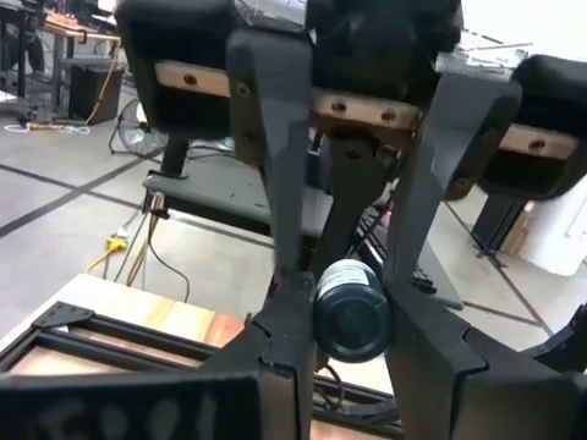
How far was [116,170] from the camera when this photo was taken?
3.322 m

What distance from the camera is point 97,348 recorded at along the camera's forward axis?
0.585m

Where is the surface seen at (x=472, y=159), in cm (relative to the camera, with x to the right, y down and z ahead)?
(6.7, -2.3, 14.4)

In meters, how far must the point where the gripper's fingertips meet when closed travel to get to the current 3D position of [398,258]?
0.020

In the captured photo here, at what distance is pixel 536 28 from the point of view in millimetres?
3620

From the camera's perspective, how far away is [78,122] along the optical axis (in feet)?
12.630

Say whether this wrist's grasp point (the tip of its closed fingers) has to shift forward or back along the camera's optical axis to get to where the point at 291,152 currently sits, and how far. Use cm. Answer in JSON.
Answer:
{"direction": "forward", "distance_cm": 2.1}

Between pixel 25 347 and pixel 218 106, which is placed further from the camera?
pixel 25 347

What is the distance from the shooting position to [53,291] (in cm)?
192.4

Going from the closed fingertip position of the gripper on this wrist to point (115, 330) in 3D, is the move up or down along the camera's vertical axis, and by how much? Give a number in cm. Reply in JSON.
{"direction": "down", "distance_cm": 15.2}

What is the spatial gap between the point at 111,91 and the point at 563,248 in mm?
4651

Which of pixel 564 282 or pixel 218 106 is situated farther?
pixel 564 282

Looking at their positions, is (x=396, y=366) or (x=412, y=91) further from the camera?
(x=412, y=91)

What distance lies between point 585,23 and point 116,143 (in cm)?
443.4

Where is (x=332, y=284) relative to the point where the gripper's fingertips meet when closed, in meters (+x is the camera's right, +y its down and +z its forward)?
(-0.007, -0.005, -0.015)

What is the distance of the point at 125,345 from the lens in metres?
0.614

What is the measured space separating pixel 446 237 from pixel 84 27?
3.941 meters

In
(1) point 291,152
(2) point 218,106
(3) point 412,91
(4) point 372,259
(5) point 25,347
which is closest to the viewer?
(1) point 291,152

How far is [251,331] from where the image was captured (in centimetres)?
7.1

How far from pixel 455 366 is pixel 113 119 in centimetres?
472.4

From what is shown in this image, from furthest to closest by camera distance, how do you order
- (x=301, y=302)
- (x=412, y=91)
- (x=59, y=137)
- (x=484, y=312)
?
(x=59, y=137)
(x=484, y=312)
(x=412, y=91)
(x=301, y=302)

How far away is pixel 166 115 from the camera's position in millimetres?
177

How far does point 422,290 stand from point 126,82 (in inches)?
164.65

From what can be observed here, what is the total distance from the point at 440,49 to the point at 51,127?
14.161 ft

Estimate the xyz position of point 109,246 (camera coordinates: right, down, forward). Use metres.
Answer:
(-1.064, 0.153, 2.356)

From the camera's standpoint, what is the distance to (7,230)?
2.255 m

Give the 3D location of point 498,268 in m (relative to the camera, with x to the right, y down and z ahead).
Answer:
(1.903, 0.448, 3.551)
